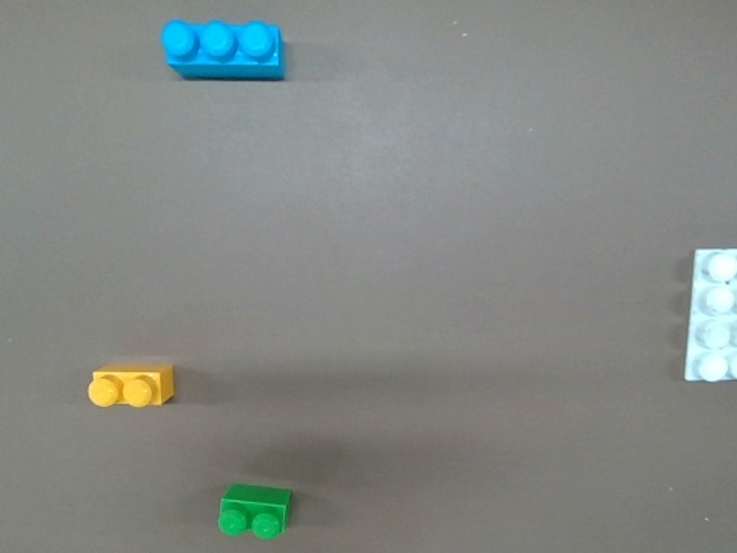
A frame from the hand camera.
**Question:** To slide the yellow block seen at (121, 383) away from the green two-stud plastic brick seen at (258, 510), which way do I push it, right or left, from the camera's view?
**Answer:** Left.

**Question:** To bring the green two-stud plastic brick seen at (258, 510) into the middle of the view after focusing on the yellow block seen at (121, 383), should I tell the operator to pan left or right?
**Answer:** Right.

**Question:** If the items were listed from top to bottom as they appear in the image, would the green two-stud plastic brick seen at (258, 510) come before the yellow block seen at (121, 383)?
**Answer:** No.

